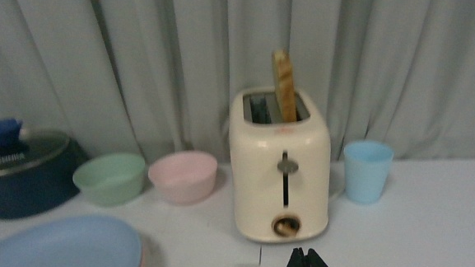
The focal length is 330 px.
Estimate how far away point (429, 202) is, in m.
0.534
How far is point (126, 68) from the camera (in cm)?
53.8
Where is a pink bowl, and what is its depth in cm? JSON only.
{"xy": [176, 168], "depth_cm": 59.9}
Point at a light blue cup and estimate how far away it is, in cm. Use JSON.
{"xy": [370, 156], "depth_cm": 54.3}
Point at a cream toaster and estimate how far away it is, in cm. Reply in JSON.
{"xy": [278, 156], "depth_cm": 38.5}
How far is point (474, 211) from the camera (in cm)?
51.3
